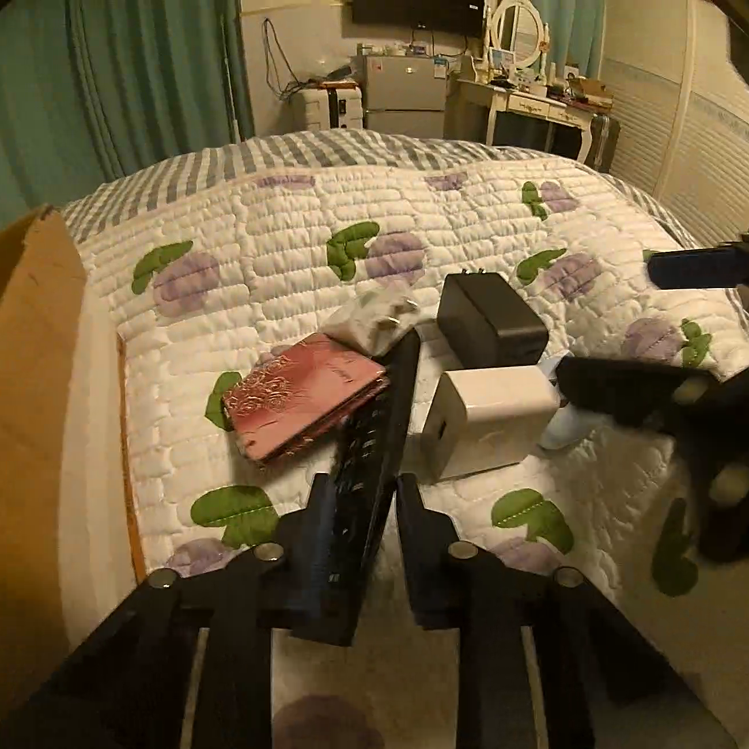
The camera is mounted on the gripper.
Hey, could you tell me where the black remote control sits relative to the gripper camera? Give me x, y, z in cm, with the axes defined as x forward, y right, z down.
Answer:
(14.9, 0.6, 1.3)
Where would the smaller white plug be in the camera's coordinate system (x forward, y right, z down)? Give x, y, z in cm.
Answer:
(17.6, 0.4, -3.7)
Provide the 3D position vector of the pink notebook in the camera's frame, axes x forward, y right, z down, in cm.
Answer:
(15.9, -2.7, 0.1)
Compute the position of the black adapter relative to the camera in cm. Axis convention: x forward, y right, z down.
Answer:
(17.6, 6.6, -3.8)
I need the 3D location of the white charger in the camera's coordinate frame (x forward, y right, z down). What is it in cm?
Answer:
(13.4, 4.9, 1.0)
